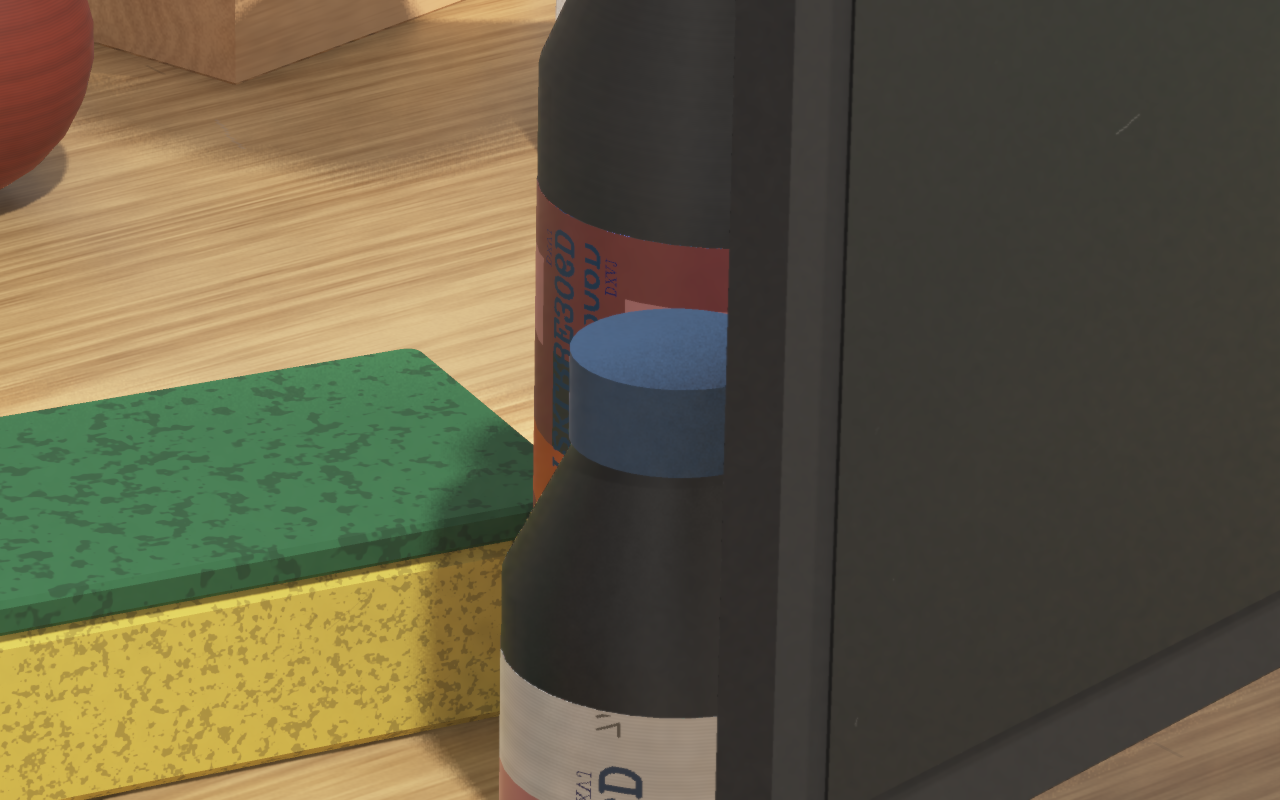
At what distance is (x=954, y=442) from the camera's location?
592 mm

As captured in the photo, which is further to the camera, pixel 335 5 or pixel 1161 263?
pixel 335 5

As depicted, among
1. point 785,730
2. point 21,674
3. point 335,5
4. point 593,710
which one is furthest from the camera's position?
point 335,5

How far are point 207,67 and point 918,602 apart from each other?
2.002ft

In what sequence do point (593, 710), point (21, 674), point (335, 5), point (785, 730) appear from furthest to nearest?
point (335, 5) > point (21, 674) > point (593, 710) > point (785, 730)

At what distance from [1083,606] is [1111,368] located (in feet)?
0.09

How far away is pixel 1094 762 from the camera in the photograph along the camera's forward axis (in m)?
0.63

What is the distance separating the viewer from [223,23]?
1.18 m

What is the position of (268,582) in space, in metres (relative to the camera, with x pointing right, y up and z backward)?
(-0.059, -0.029, -0.864)

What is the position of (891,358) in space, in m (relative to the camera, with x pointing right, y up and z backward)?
(0.027, 0.004, -0.579)

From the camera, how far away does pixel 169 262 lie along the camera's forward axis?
42.65 inches

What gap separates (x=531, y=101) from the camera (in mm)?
1176

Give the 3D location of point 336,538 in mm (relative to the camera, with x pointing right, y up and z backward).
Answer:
(-49, -22, -868)

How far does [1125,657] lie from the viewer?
629 millimetres

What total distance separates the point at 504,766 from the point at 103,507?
133 mm

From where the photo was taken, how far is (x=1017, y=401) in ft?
1.96

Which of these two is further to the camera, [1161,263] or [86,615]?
[86,615]

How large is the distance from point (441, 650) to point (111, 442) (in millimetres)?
68

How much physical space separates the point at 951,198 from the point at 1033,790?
0.08 m

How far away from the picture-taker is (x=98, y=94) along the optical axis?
1.18 metres

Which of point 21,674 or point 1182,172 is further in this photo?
point 21,674

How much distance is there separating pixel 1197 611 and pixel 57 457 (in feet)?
1.00

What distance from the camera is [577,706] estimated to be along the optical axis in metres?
0.75
